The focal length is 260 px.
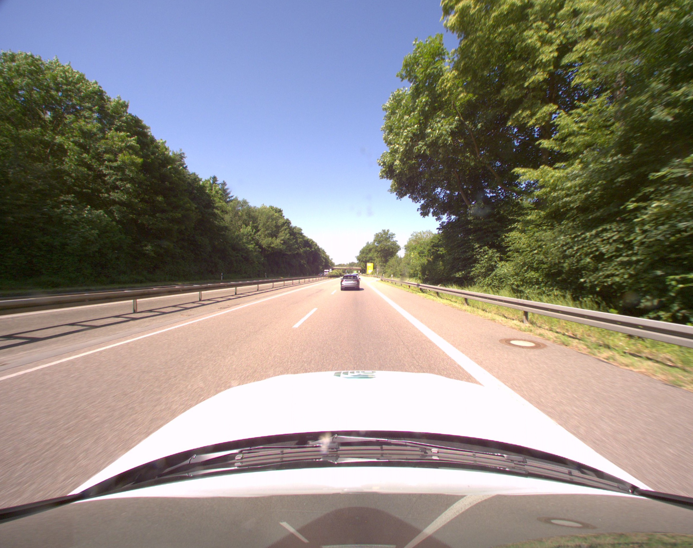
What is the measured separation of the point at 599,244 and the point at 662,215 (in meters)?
1.21

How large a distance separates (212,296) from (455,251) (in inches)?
607

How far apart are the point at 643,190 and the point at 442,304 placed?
7.95 meters

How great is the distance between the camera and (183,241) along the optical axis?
3660 centimetres

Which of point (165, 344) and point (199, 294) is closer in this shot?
point (165, 344)

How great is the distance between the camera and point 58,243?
803 inches

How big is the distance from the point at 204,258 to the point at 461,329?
41184 mm

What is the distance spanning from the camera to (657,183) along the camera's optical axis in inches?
217

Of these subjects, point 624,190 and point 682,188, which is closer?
point 682,188

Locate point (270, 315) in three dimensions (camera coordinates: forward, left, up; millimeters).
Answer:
(9593, 2989, -1584)

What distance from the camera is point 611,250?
5.85 m

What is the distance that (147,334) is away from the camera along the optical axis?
265 inches

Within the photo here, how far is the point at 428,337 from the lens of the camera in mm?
6286

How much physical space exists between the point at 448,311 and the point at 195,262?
38970 millimetres

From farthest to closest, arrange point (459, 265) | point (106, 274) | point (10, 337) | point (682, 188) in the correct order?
point (106, 274)
point (459, 265)
point (10, 337)
point (682, 188)

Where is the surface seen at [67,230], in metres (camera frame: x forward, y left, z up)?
(21.26, 23.27, 3.39)

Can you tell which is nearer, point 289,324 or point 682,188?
point 682,188

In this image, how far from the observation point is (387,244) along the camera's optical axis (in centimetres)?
6666

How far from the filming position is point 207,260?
4276cm

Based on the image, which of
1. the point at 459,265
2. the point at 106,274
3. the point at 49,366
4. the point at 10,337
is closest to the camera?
the point at 49,366

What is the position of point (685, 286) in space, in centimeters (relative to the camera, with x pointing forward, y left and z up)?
(491, -632, -27)

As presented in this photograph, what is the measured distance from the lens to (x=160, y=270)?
3146 cm

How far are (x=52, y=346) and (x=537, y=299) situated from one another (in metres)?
12.8
